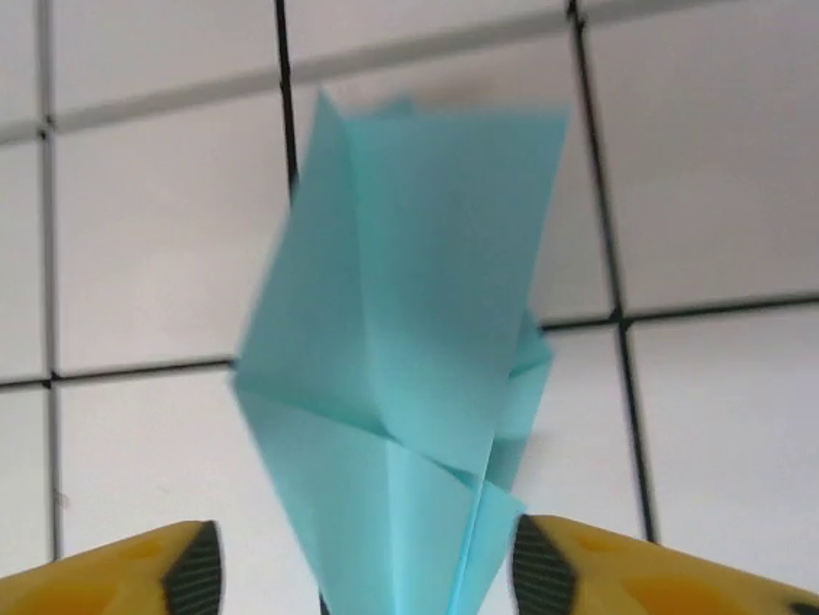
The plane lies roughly 10cm from the fingertips.
